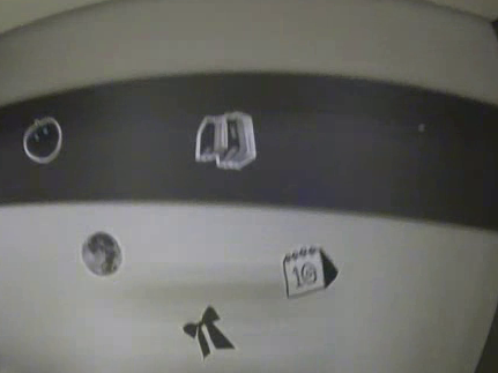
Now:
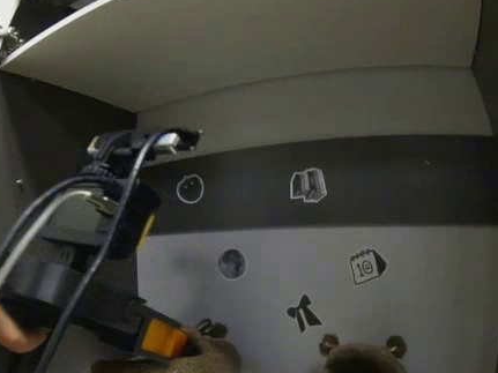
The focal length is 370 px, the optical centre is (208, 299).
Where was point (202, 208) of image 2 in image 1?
[59, 169]
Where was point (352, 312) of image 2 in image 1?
[282, 336]
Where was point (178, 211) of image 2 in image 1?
[22, 174]
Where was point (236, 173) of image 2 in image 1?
[113, 118]
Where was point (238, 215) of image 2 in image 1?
[114, 181]
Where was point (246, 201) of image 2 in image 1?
[125, 161]
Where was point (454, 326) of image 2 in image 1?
[418, 358]
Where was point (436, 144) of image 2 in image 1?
[432, 106]
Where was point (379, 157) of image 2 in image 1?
[345, 110]
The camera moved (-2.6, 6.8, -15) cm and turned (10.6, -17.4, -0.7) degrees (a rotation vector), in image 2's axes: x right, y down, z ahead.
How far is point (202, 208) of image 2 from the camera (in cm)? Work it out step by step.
In image 1: (59, 169)
Lens distortion: too large to triangulate
Depth ≈ 48.0 cm
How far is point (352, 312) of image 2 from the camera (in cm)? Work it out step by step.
In image 1: (282, 336)
Lens distortion: too large to triangulate
Depth ≈ 39.8 cm
